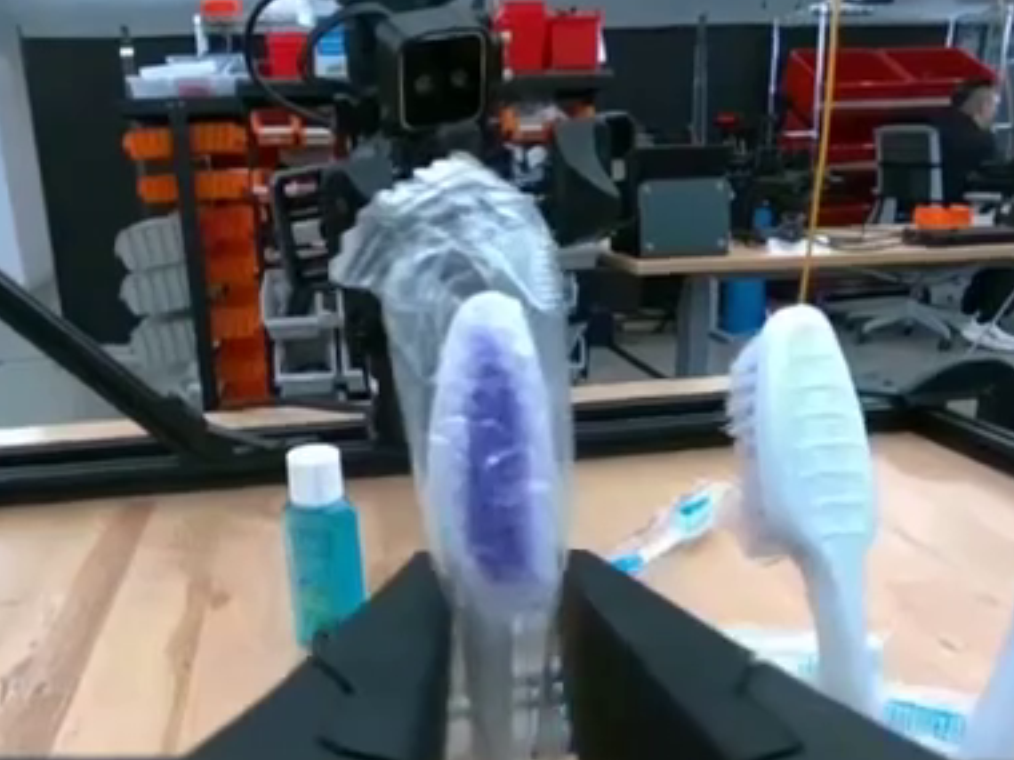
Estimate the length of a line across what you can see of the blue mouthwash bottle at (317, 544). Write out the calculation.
Real size ≈ 3.1 cm
Edges: (286, 548), (357, 540)
Size in pixels = √((357 - 286)² + (548 - 540)²) = 71 px
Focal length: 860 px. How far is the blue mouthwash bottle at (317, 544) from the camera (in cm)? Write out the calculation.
Depth = focal length × real size / size in pixels = 860 × 3.1 / 71 = 37.5 cm
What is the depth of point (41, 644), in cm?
38.8
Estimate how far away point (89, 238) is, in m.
3.833
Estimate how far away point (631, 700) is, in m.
0.077
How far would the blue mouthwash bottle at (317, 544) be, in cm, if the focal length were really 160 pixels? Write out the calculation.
Depth = focal length × real size / size in pixels = 160 × 3.1 / 71 = 7.0 cm
